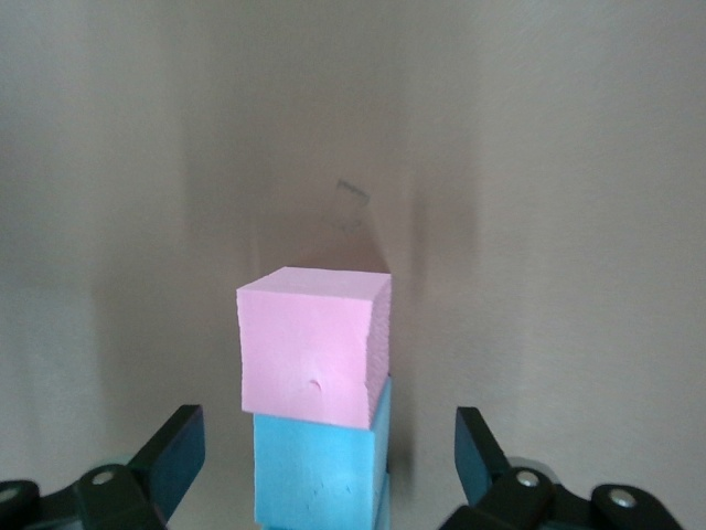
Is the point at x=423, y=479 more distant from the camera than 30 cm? Nope
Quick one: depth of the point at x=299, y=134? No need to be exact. 23 cm
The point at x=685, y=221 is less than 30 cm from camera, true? Yep
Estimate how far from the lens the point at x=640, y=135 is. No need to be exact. 20 cm
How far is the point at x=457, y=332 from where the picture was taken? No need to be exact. 23 cm
